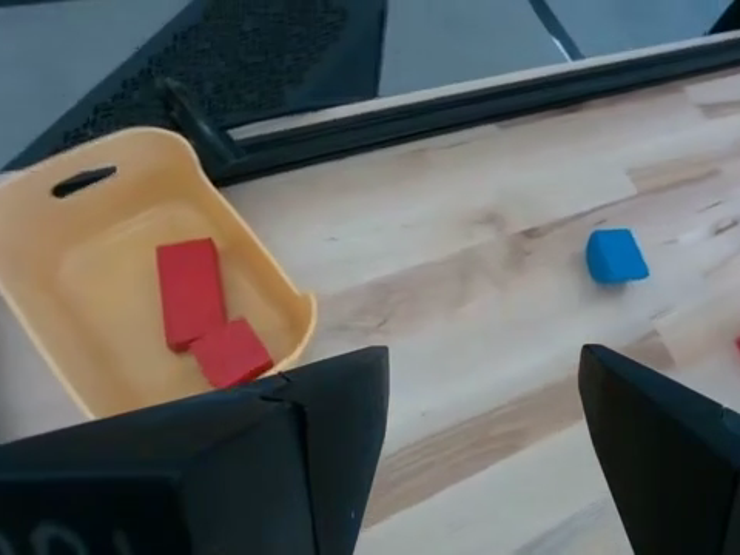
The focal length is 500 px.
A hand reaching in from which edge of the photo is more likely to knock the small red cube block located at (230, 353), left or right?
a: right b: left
b
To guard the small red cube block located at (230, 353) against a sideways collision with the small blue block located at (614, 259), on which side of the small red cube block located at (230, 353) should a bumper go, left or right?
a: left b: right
b
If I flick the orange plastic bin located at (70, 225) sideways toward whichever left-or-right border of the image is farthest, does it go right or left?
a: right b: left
a
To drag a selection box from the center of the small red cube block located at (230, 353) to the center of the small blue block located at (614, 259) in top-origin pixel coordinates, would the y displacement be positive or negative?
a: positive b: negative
b
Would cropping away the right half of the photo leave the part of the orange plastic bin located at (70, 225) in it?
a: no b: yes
b
